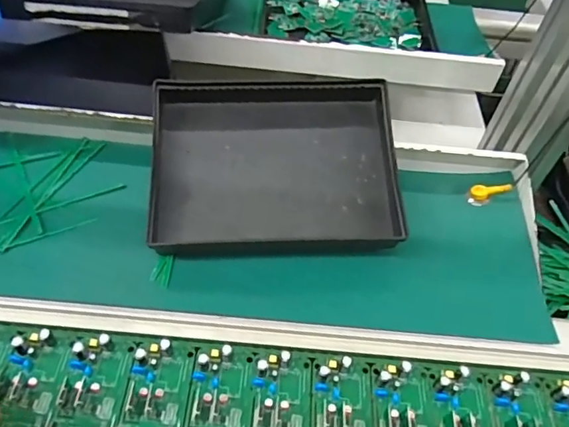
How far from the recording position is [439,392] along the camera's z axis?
1.320 feet

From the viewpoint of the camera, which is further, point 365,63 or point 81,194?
point 365,63

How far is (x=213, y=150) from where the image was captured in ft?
1.60

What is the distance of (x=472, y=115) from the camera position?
31.49 inches

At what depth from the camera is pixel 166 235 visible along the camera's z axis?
1.466 ft

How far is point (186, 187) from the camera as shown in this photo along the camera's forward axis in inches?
18.55

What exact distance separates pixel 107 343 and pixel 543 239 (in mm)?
525

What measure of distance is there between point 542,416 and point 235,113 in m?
0.38

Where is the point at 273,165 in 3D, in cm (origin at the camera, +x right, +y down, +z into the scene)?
(-1.1, -4.7, 49.0)

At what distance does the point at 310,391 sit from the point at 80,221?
26.5 cm

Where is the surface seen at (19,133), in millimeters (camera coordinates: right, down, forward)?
(-277, -84, 522)

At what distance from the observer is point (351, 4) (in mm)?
717

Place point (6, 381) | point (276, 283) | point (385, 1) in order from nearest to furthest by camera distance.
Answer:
1. point (6, 381)
2. point (276, 283)
3. point (385, 1)

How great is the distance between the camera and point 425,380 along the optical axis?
40.9 centimetres

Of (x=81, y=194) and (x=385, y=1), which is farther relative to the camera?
(x=385, y=1)

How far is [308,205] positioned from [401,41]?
33.0 centimetres

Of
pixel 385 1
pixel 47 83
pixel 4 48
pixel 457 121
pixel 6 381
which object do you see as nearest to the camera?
pixel 6 381

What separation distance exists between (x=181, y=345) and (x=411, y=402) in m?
0.19

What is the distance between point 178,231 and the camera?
44.9 centimetres

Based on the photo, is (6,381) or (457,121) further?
(457,121)

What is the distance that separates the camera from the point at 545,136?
1.643 feet

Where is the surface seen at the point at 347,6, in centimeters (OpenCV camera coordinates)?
(9.0, -29.5, 71.3)

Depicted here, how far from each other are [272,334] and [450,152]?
0.26 meters
